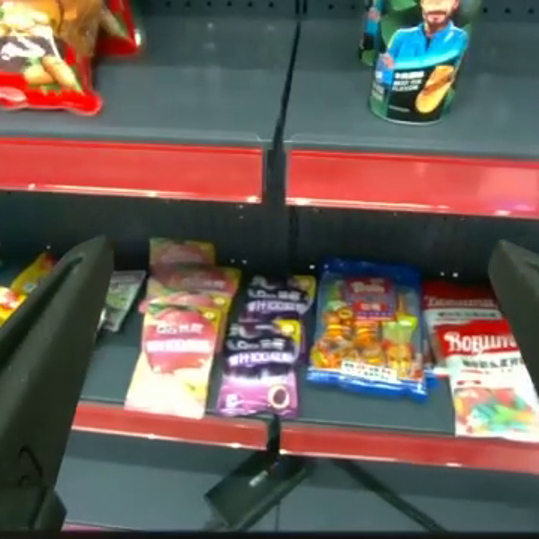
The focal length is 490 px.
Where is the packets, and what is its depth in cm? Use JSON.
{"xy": [253, 345], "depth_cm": 71.4}
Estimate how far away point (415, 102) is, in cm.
37.1
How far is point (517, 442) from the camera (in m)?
0.629
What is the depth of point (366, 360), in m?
0.673
